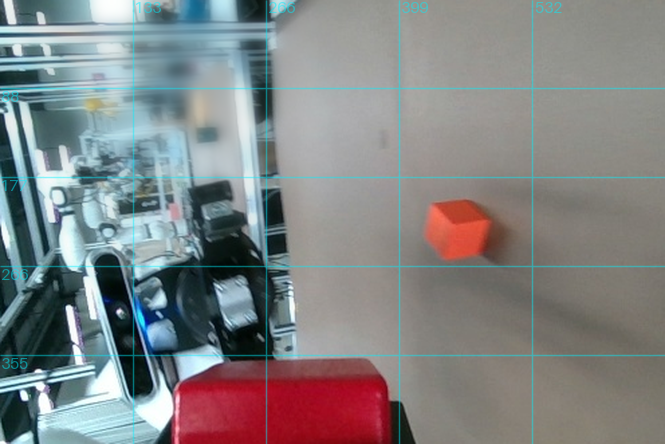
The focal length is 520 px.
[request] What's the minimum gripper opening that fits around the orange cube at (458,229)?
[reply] Roughly 76 mm.
